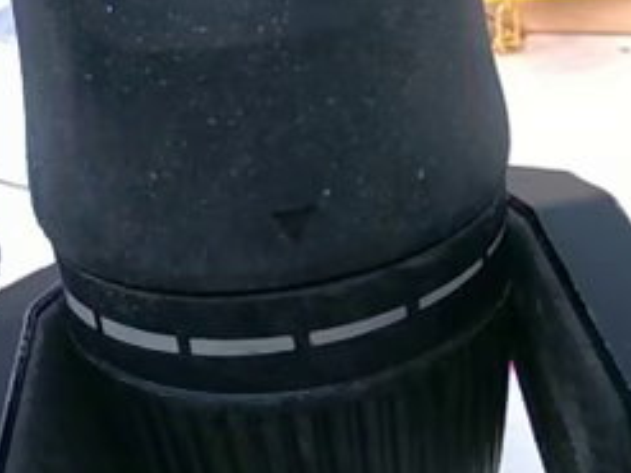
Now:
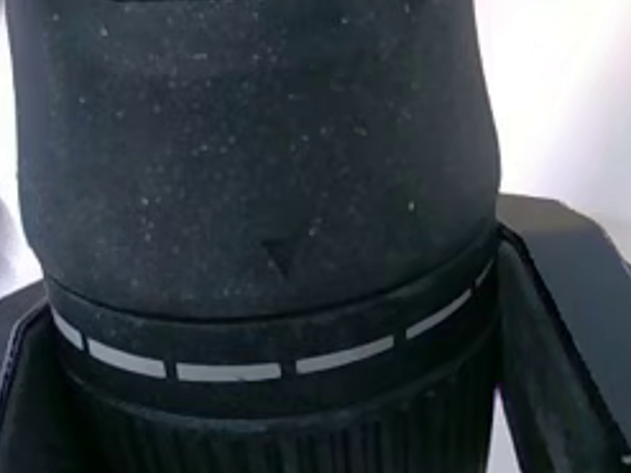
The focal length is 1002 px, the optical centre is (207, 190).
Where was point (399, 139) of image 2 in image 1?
on the gripper
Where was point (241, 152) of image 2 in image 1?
moved
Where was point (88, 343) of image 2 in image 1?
on the gripper
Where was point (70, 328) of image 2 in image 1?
on the gripper
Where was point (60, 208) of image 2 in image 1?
on the gripper
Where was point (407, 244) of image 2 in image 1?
on the gripper
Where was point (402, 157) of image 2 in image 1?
on the gripper
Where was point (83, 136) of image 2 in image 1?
on the gripper
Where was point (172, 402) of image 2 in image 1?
on the gripper
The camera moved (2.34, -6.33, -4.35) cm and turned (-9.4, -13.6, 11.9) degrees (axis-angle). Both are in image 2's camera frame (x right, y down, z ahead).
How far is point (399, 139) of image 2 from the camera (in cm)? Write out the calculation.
In image 1: it moves with the camera, so can't triangulate
Depth ≈ 6.7 cm
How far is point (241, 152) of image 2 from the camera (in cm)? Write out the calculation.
In image 1: it moved, so can't triangulate
Depth ≈ 6.4 cm
